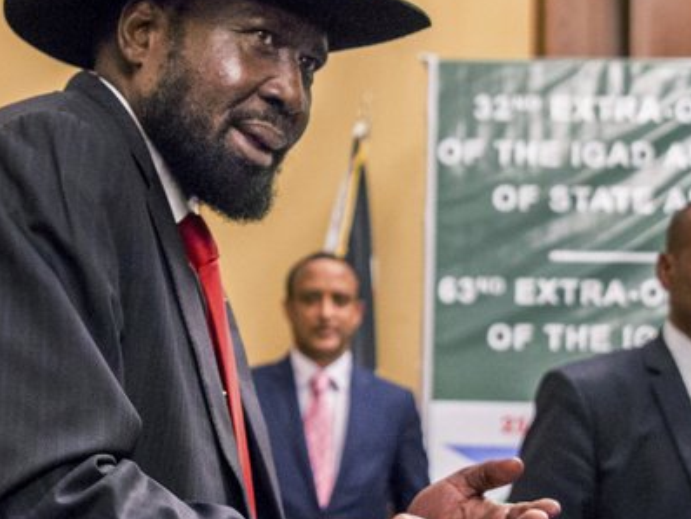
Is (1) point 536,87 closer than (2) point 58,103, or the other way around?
(2) point 58,103

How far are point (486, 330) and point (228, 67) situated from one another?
12.2 ft

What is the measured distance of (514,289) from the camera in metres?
6.22

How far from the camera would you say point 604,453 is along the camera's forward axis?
4236 mm

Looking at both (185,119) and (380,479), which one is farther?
(380,479)

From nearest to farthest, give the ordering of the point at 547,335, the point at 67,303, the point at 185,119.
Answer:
the point at 67,303 < the point at 185,119 < the point at 547,335

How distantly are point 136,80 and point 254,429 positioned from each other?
0.54 meters

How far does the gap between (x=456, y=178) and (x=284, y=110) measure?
3678 millimetres

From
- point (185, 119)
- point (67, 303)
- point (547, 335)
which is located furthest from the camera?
point (547, 335)

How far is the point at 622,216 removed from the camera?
6285mm

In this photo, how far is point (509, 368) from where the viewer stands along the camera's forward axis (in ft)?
20.2

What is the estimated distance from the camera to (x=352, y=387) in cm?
640

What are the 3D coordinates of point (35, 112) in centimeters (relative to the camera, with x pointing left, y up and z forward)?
(39, 19, 221)

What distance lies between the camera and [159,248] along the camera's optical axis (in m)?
2.28

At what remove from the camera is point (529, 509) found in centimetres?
212

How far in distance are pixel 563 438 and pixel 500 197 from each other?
2.17 meters

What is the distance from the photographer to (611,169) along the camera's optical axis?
628 cm

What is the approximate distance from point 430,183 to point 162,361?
413 cm

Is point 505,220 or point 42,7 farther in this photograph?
point 505,220

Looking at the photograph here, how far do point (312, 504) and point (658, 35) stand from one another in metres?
2.32

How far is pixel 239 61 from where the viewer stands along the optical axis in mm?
2569

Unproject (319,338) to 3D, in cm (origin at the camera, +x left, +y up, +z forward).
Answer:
(10, -30, 655)

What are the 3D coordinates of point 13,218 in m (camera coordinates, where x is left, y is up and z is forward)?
(0.39, 0.05, 2.09)
